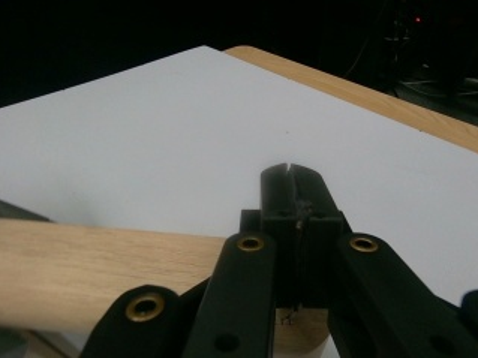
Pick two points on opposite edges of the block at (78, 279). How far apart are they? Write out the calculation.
Actual size ≈ 2.8 cm
Edge pixels: (74, 331), (83, 227)
Size in pixels = √((83 - 74)² + (331 - 227)²) = 104 px
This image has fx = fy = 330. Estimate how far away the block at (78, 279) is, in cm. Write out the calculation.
Distance = focal length × actual size / size in pixels = 330 × 2.8 / 104 = 8.9 cm
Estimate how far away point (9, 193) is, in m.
0.294
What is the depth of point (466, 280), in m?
0.227
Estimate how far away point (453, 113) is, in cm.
156.5
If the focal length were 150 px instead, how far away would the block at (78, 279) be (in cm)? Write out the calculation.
Distance = focal length × actual size / size in pixels = 150 × 2.8 / 104 = 4.0 cm
